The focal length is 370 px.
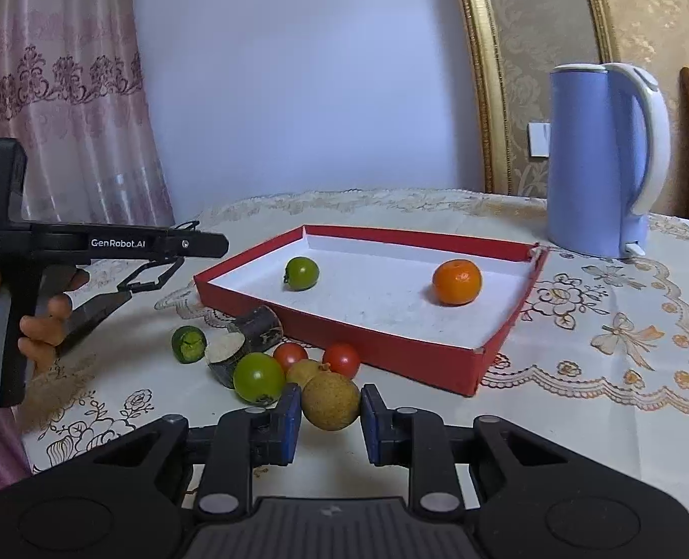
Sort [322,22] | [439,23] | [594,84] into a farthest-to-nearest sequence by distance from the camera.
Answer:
[322,22], [439,23], [594,84]

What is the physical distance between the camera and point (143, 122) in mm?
1294

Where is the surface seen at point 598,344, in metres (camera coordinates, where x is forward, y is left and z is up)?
(0.235, -0.193, -0.046)

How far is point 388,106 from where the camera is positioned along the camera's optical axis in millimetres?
1022

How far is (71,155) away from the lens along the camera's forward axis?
40.13 inches

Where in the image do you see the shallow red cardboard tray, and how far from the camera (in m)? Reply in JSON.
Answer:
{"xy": [387, 353], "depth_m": 0.241}

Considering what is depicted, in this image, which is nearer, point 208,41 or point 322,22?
point 322,22

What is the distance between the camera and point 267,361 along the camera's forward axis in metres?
0.233

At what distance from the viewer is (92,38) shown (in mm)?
987

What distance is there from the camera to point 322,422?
0.127 metres

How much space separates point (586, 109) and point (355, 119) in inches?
32.70

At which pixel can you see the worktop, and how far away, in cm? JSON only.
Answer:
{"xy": [611, 370], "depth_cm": 20.7}

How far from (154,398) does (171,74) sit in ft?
4.615

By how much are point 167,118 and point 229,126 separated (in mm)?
317

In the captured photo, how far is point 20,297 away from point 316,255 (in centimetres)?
36.1

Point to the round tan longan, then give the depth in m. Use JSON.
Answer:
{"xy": [330, 401], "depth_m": 0.127}

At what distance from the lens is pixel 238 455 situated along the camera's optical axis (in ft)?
0.229

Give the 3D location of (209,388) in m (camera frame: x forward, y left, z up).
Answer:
(0.262, 0.102, -0.082)

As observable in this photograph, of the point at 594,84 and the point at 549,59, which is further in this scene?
the point at 549,59

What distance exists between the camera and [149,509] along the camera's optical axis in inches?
1.85
